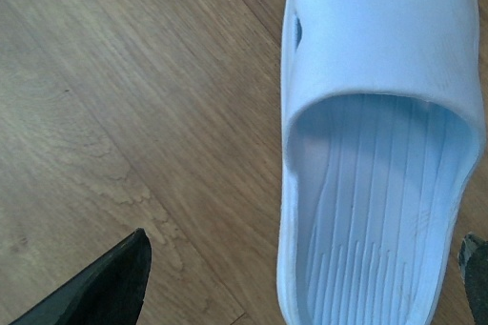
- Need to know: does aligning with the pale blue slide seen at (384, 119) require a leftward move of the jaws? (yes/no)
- No.
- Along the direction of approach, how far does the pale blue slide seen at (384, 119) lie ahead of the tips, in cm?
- Looks like 10.5 centimeters.
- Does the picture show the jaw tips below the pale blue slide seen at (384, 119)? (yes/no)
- Yes.
